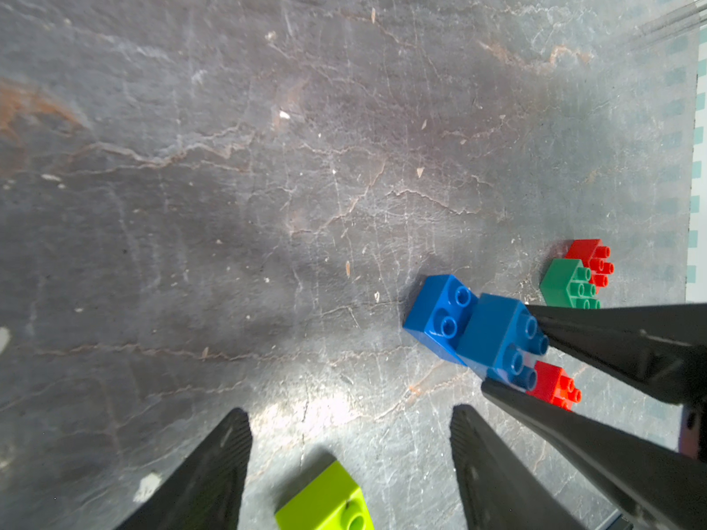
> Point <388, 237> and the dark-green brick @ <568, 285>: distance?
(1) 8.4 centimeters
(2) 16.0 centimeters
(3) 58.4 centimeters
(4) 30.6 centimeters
2
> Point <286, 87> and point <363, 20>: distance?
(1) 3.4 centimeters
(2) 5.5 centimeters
2
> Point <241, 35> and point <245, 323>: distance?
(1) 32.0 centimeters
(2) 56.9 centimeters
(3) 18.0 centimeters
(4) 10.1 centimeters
4
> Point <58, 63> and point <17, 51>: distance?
0.8 centimeters
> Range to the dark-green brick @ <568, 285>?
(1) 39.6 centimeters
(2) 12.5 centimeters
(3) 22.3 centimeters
3
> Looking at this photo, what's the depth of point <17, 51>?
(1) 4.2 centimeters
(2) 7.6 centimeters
2
